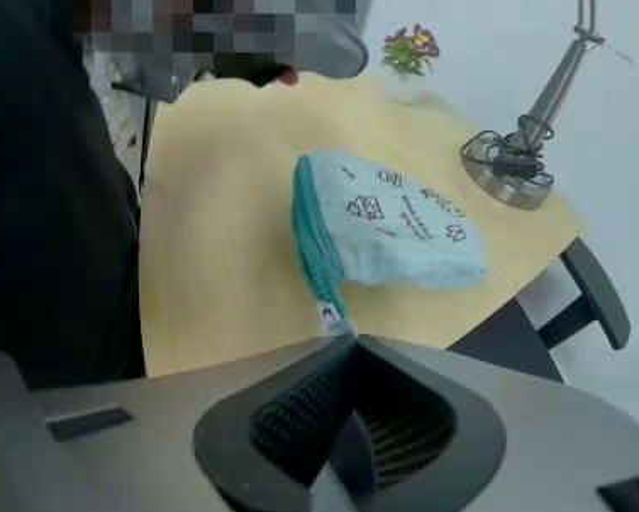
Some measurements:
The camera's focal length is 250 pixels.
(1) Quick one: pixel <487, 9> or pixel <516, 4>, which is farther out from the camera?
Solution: pixel <487, 9>
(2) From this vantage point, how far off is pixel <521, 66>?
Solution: 38.3 cm
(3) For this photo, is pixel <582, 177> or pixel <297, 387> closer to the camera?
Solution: pixel <297, 387>
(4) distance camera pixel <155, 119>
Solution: 37.0 cm
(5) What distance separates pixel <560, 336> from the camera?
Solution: 42.5 cm
